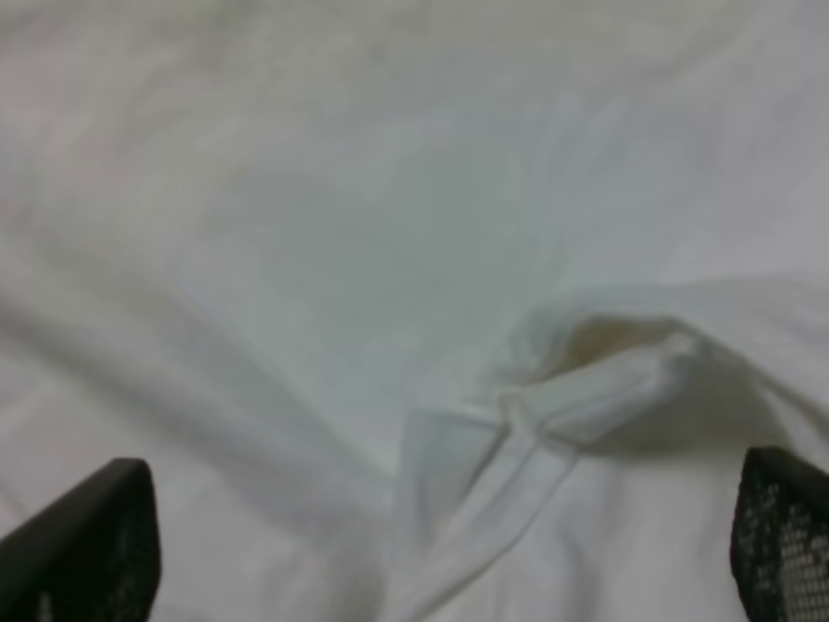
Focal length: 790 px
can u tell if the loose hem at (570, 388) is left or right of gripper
right
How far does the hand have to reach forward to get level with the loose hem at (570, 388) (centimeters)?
6.2
